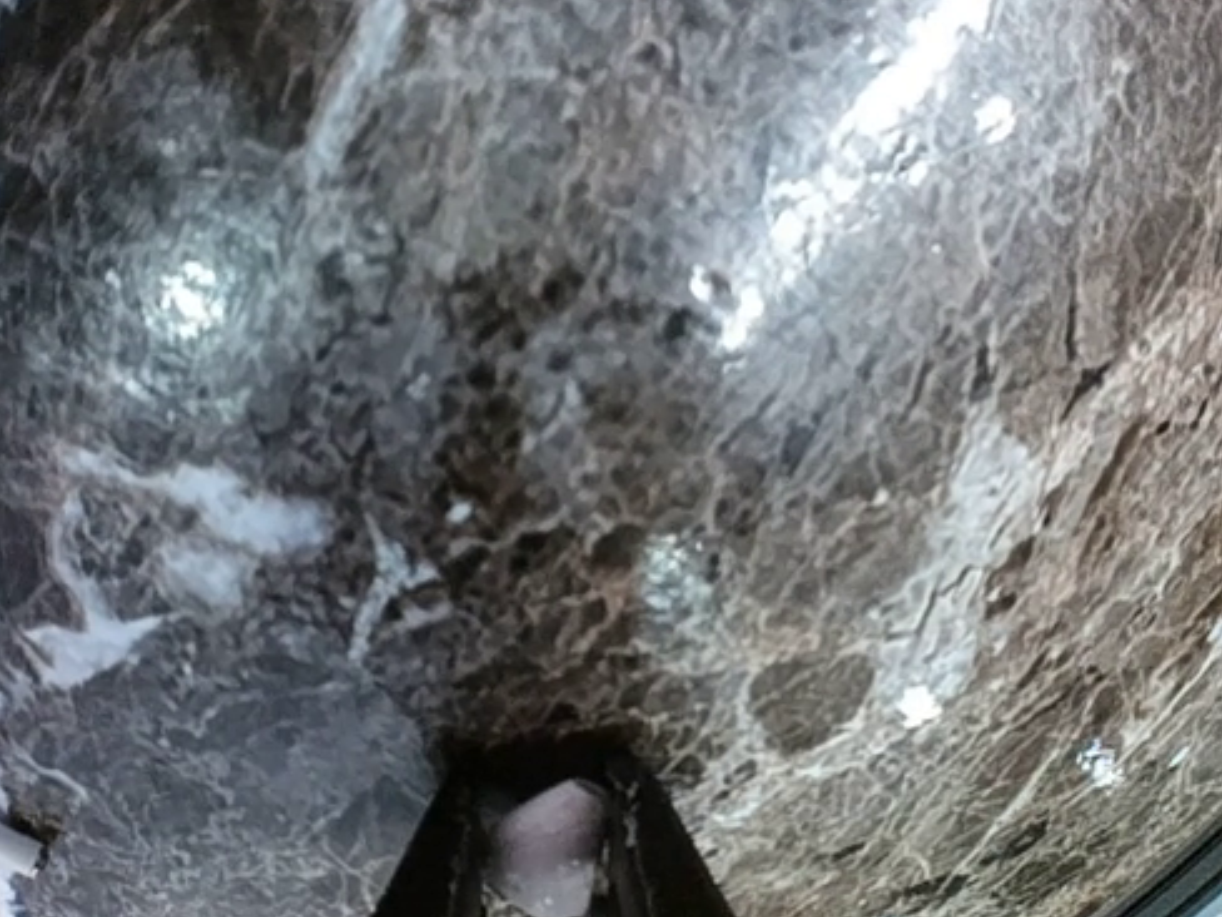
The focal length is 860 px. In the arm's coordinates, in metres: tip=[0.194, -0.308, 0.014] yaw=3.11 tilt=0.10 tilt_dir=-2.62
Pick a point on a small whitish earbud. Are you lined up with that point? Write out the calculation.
Small whitish earbud: at (552, 858)
Where the gripper would land: (549, 795)
Offset right in the picture: about -0.001 m
Offset up in the picture: about 0.004 m
Picture right, in the arm's axes = (cos(yaw), sin(yaw)) = (cos(3.11), sin(3.11)) = (-1.000, 0.032)
Picture up, in the arm's axes = (-sin(yaw), cos(yaw)) = (-0.032, -1.000)
Move = offset right * picture right + offset up * picture up = -0.001 * (-1.000, 0.032) + 0.004 * (-0.032, -1.000) = (0.001, -0.004) m
Target = tip + move = (0.194, -0.308) + (0.001, -0.004) = (0.195, -0.312) m
Length of the move = sqrt(0.001^2 + (-0.004)^2) = 0.004 m
Lined up (within 0.02 m)? 0.004 < 0.02, so yes
